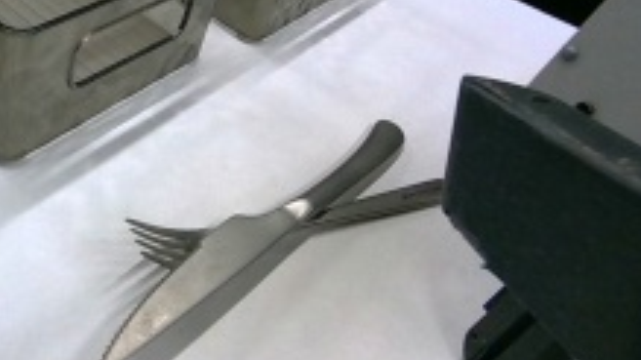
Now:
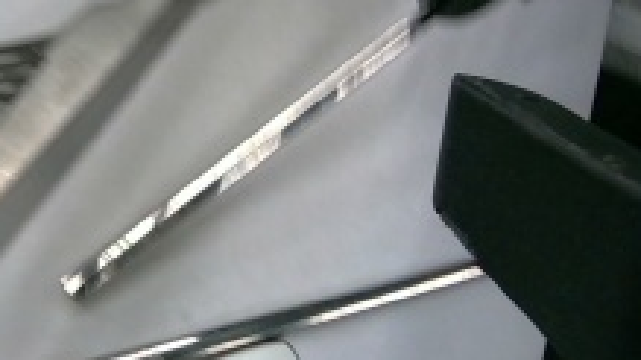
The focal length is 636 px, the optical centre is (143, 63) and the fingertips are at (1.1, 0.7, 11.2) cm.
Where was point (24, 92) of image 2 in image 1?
[183, 264]
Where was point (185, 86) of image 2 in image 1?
[294, 293]
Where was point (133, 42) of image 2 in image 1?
[260, 248]
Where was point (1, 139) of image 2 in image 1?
[165, 293]
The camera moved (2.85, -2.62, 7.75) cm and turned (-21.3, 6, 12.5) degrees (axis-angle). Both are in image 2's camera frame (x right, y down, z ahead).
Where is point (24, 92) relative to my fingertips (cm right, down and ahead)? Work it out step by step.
Same point in image 1: (183, 264)
Lens distortion: small
With the camera's turn undone = (183, 264) rotated by (21.3, -6, -12.5) degrees = (131, 17)
Parallax in x = 131 - 24 = 107 px
Pixels from centre = 131 - 143 = -12 px
Depth = (focal length * move right - pixels from centre * move ahead) / parallax = (636 * 2.85 - (-12) * 7.75) / 107 = (1812.6 - (-93)) / 107 = 1905.6 / 107 = 17.8 cm
Right of the camera = (x - centre x) * depth / focal length = (24 - 143) * 17.8 / 636 = -3.3 cm
Down from the camera = (y - centre y) * depth / focal length = (92 - 63) * 17.8 / 636 = 0.8 cm
Offset = (right, down, depth) - fingertips = (-3.3, 0.8, 17.8) - (1.1, 0.7, 11.2) = (-4.4, 0.1, 6.6) cm
Between the fingers? no
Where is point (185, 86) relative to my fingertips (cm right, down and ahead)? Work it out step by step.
Same point in image 1: (294, 293)
Lens distortion: small
With the camera's turn undone = (294, 293) rotated by (21.3, -6, -12.5) degrees = (237, 19)
Parallax in y = 19 - 86 = -67 px
Pixels from centre = 19 - 63 = -44 px
Depth = (focal length * move down - pixels from centre * move ahead) / parallax = (636 * (-2.62) - (-44) * 7.75) / (-67) = (-1666.32 - (-341)) / (-67) = -1325.32 / (-67) = 19.8 cm
Right of the camera = (x - centre x) * depth / focal length = (185 - 143) * 19.8 / 636 = 1.3 cm
Down from the camera = (y - centre y) * depth / focal length = (86 - 63) * 19.8 / 636 = 0.7 cm
Offset = (right, down, depth) - fingertips = (1.3, 0.7, 19.8) - (1.1, 0.7, 11.2) = (0.2, 0.0, 8.6) cm
Between the fingers? no
